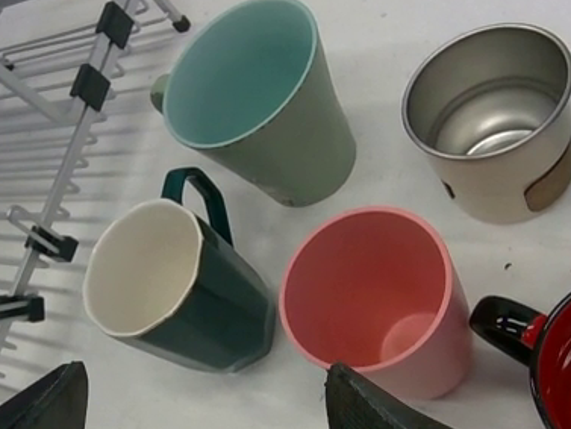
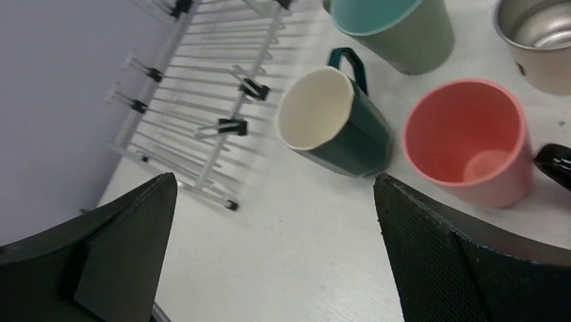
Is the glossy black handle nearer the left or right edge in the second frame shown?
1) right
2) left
1)

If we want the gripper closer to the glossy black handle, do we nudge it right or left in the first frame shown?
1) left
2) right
1)

